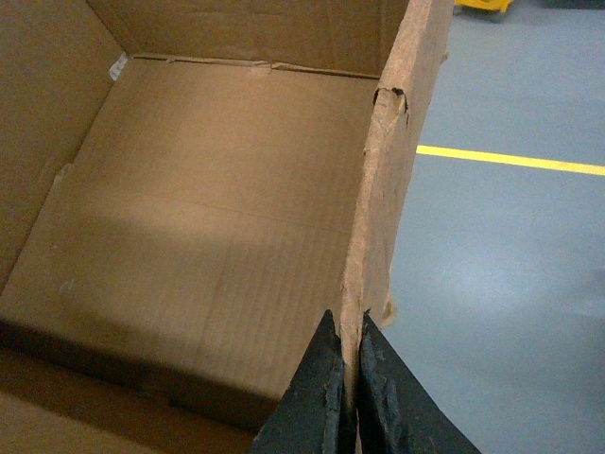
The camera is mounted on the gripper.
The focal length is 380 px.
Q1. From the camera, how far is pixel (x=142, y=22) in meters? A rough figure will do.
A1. About 0.33 m

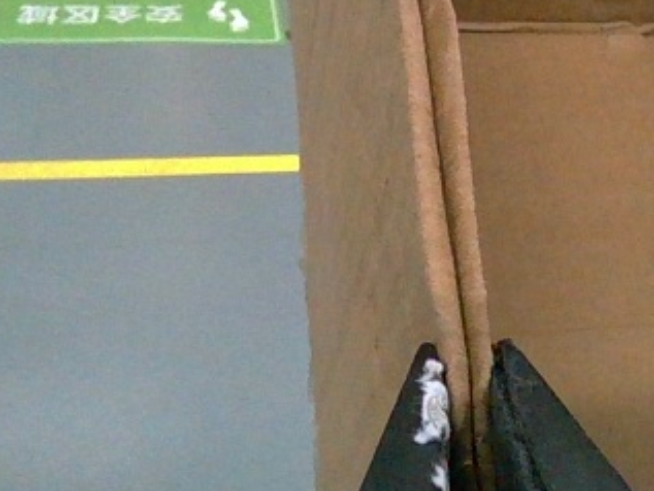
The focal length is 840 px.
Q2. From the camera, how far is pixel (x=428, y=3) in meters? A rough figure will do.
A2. About 0.11 m

